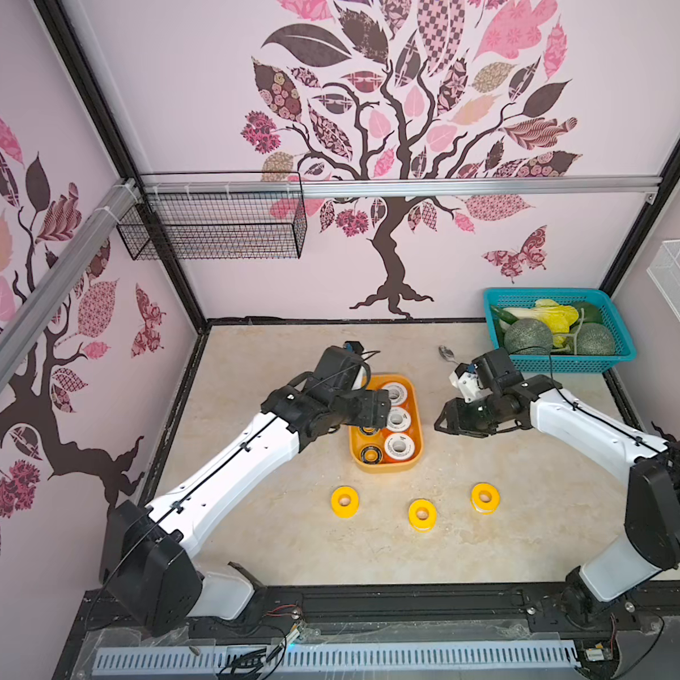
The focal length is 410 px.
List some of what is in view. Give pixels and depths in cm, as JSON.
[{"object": "black yellow tape roll", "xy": [373, 454], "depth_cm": 94.4}, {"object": "yellow tape roll", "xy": [485, 497], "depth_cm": 88.8}, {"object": "orange tape roll", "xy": [398, 446], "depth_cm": 92.9}, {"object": "yellow tape roll", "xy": [427, 524], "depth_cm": 84.8}, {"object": "teal plastic basket", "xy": [624, 351], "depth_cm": 104.4}, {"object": "black base frame", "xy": [669, 627], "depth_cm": 73.5}]
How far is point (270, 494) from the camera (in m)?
0.902
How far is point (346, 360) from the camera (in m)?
0.600
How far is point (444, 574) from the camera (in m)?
0.800
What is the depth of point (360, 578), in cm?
80.0
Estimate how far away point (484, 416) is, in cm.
75.4
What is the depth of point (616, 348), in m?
1.067
